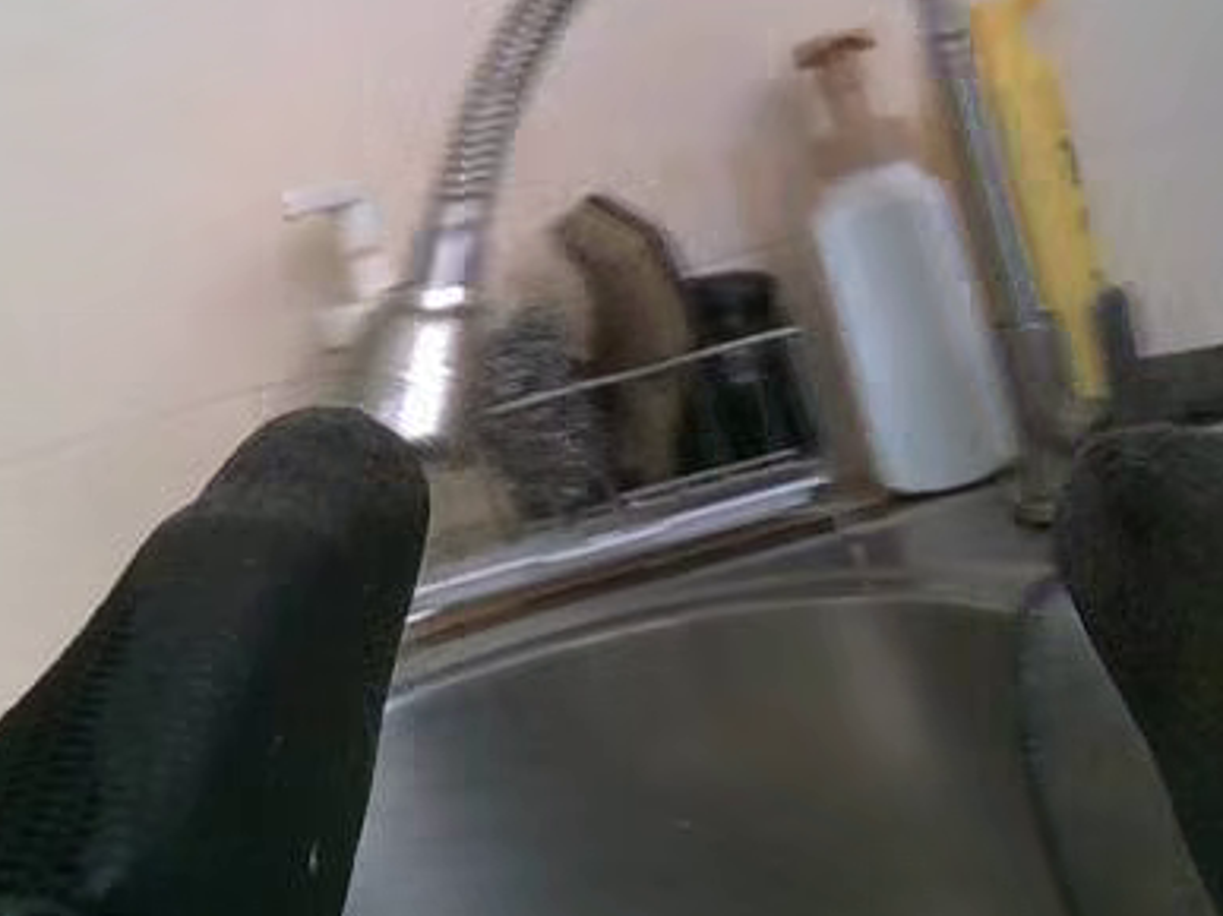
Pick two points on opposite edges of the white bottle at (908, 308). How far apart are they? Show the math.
Physical span: about 18.5 cm
Opposite edges: (840, 36), (953, 487)
Span in the image = sqrt((953 - 840)^2 + (487 - 36)^2) = 465 px
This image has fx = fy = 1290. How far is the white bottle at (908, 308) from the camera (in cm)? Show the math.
Distance = focal length * physical span / span in the image = 1290 * 18.5 / 465 = 51.3 cm
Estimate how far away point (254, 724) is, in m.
0.067
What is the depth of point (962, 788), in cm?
42.6
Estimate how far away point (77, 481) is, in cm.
58.1
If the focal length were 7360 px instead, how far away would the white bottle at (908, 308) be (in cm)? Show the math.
Distance = focal length * physical span / span in the image = 7360 * 18.5 / 465 = 292.8 cm
